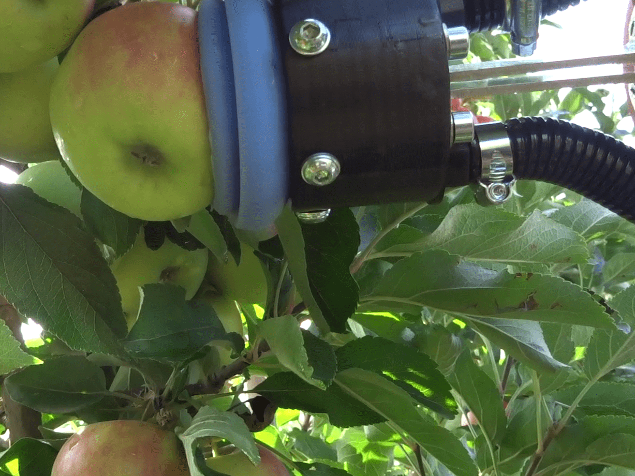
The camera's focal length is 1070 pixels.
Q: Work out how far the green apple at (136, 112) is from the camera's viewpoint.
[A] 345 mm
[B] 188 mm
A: A
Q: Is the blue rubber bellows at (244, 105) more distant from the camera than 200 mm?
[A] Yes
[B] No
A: A
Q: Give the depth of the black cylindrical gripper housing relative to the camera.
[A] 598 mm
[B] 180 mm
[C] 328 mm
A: C
